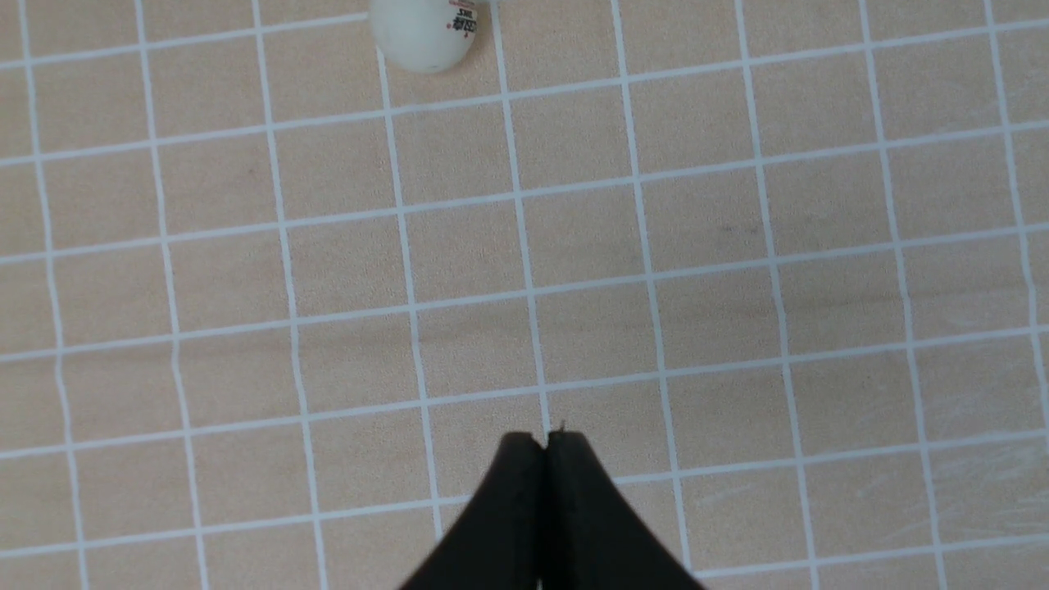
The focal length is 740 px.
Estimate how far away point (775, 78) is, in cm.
29.3
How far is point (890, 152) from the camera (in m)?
0.291
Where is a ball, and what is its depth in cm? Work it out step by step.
Location: (424, 29)
Opposite edges: (374, 36), (475, 36)
Size in the image = 475 - 374 = 101 px
Real size ≈ 3.7 cm
Distance = focal length · real size / size in the image = 740 · 3.7 / 101 = 27.1 cm
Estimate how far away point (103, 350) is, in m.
0.298
